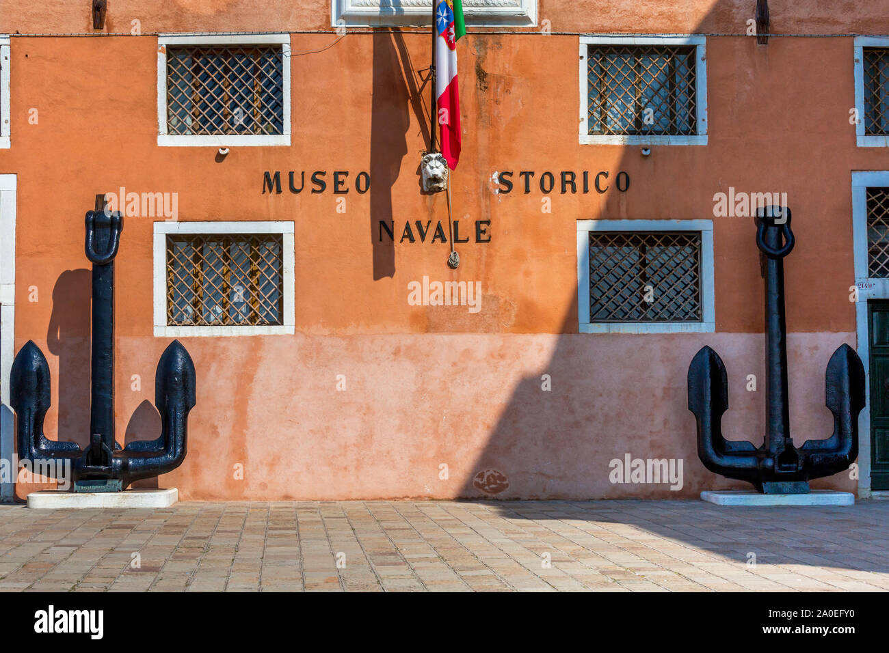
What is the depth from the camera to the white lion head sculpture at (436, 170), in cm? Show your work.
Edges: (433, 153), (433, 193)
Physical size parallel to the image plane ≈ 39.0 cm
Size in pixels = 193 - 153 = 40 px
Focal length ≈ 1050 px
Distance = focal length * physical size / size in pixels = 1050 * 39.0 / 40 = 1023.8 cm
